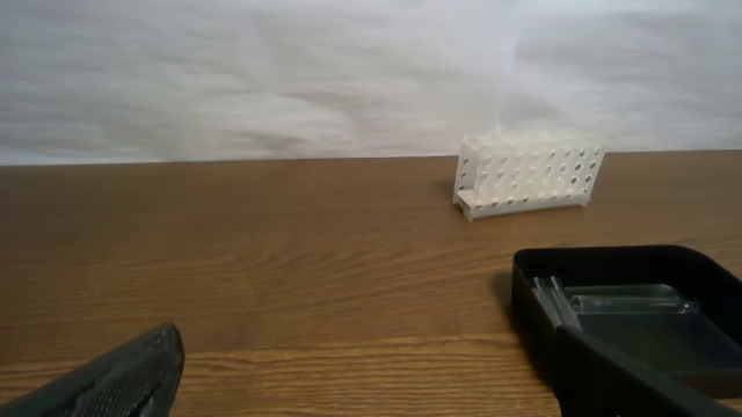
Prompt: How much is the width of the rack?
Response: ~10.2 centimeters

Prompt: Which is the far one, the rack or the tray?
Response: the rack

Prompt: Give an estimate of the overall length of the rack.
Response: ~18.5 centimeters

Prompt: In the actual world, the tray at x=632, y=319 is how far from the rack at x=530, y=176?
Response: ~19.4 centimeters

